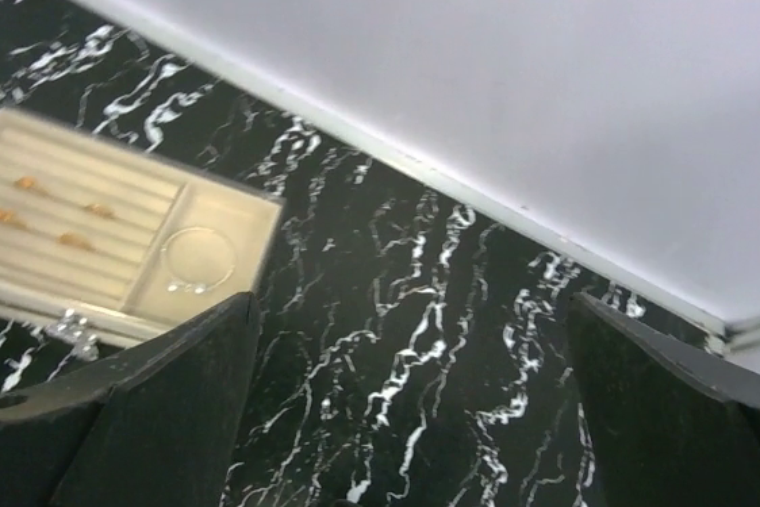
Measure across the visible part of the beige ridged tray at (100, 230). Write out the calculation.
Physical size ≈ 13.6 cm
Edges: (82, 315), (137, 153)
Apparent size = √((137 − 82)² + (315 − 153)²) = 171 px
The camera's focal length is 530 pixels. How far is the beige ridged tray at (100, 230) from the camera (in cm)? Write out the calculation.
Distance = focal length × physical size / apparent size = 530 × 13.6 / 171 = 42.2 cm
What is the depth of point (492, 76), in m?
0.528
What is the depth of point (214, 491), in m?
0.116
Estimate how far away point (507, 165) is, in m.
0.626
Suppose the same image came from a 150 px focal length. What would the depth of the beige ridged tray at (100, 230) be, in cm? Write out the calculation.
Distance = focal length × physical size / apparent size = 150 × 13.6 / 171 = 11.9 cm
